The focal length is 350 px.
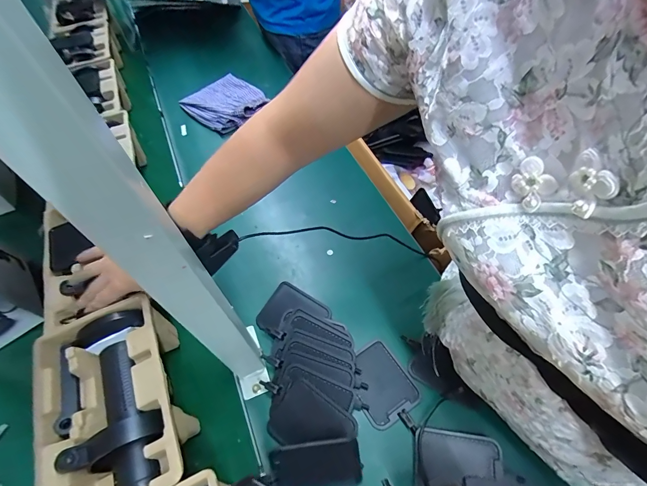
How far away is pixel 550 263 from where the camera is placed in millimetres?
194

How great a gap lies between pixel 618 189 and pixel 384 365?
389 millimetres

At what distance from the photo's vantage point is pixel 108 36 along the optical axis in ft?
2.934

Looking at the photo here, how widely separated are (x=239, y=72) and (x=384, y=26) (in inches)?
46.73

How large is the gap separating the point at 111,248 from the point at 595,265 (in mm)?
273

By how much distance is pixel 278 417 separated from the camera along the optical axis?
44.6 cm

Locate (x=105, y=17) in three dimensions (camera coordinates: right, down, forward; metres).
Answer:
(-0.600, -0.619, 0.949)

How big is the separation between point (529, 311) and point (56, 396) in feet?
1.637

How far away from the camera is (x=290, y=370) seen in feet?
1.535

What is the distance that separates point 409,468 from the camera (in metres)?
0.420

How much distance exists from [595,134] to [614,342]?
10.4 cm

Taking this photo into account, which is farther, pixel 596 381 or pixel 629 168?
pixel 596 381

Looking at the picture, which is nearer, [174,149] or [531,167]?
[531,167]

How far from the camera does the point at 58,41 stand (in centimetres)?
87.5

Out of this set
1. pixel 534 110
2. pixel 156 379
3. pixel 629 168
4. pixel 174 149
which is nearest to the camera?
pixel 629 168

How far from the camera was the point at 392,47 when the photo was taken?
0.800ft

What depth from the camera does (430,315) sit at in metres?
0.443

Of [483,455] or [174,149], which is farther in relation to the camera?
[174,149]

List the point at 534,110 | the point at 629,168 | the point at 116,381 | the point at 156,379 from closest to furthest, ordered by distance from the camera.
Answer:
the point at 629,168 → the point at 534,110 → the point at 156,379 → the point at 116,381

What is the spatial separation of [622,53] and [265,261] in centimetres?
52.2

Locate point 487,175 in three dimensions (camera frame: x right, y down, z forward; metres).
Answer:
(0.098, -0.040, 0.205)

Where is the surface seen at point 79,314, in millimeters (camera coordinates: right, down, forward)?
(-314, 92, 445)

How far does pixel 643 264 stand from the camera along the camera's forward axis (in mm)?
153
